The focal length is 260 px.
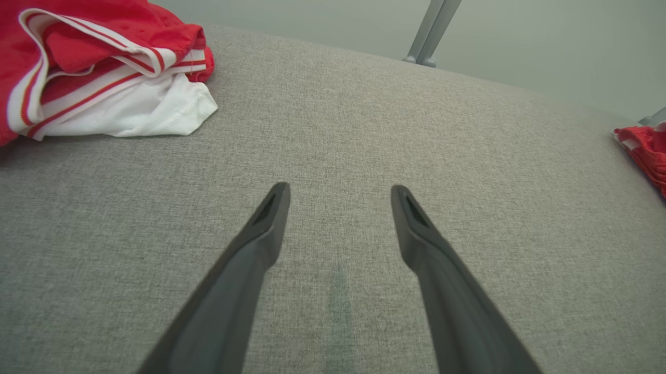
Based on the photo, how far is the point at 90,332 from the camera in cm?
11.1

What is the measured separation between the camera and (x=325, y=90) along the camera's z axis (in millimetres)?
246

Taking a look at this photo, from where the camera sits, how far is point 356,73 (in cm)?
28.0

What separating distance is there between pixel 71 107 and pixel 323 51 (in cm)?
23.8

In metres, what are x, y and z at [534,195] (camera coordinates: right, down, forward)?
(0.181, 0.015, 0.221)

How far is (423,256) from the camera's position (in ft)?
0.27

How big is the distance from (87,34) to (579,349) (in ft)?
1.22

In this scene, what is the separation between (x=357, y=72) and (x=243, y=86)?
12.6 cm

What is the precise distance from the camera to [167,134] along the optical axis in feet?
0.57

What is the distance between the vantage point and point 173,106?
0.17 m

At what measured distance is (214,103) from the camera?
0.639 feet

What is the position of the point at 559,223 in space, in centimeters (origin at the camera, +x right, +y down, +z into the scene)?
(19.2, 3.8, 20.7)

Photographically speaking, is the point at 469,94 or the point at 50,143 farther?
the point at 469,94

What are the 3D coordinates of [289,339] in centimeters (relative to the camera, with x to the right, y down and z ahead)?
(-2.2, 8.2, 12.7)

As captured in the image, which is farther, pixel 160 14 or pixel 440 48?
pixel 440 48

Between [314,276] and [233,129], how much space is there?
0.407ft

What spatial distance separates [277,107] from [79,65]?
0.423 feet

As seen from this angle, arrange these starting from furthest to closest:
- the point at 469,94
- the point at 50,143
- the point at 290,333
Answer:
1. the point at 469,94
2. the point at 50,143
3. the point at 290,333

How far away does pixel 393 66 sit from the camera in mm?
312

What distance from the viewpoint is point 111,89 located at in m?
0.16

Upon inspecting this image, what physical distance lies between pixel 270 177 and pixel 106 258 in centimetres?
9.9

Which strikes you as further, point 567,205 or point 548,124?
point 548,124

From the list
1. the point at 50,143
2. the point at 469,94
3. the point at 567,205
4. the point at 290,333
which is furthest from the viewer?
the point at 469,94
